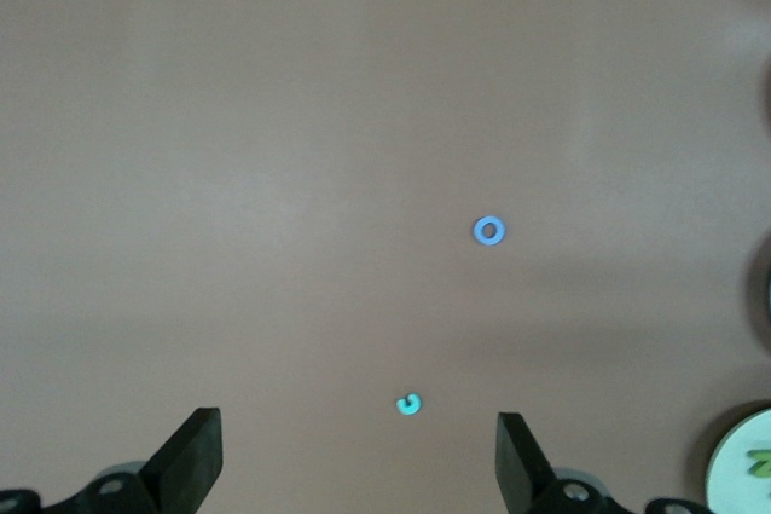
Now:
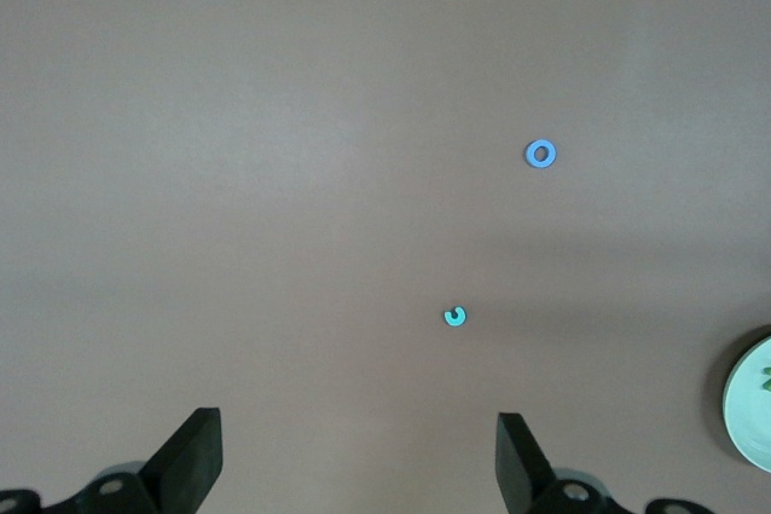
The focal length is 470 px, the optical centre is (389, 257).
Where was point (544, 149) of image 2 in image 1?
[492, 226]
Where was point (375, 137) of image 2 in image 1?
[317, 219]
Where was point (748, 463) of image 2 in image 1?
out of view
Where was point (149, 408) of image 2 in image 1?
hidden
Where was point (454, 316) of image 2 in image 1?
[408, 404]
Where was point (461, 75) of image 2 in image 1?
[402, 154]
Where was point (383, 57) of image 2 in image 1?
[323, 139]
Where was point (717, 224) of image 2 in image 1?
[679, 296]
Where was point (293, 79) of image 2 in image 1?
[232, 164]
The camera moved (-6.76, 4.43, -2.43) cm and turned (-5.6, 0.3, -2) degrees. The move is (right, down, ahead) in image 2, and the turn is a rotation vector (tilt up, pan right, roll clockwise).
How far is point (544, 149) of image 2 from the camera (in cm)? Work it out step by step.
Match in image 1: (492, 226)
Lens distortion: small
With the camera's turn undone = (492, 226) rotated by (5.6, -0.3, 2) degrees = (492, 183)
Parallax in x = 492 − 544 = -52 px
Pixels from centre = 492 − 389 = 103 px
Depth = (focal length × move right − pixels from centre × move ahead) / parallax = (470 × (-6.76) − 103 × (-2.43)) / (-52) = (-3177.2 − (-250.29)) / (-52) = -2926.91 / (-52) = 56.3 cm
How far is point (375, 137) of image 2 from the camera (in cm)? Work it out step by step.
Match in image 1: (317, 219)
Lens distortion: small
With the camera's turn undone = (317, 219) rotated by (5.6, -0.3, 2) degrees = (316, 170)
Parallax in x = 316 − 375 = -59 px
Pixels from centre = 316 − 389 = -73 px
Depth = (focal length × move right − pixels from centre × move ahead) / parallax = (470 × (-6.76) − (-73) × (-2.43)) / (-59) = (-3177.2 − 177.39) / (-59) = -3354.59 / (-59) = 56.9 cm
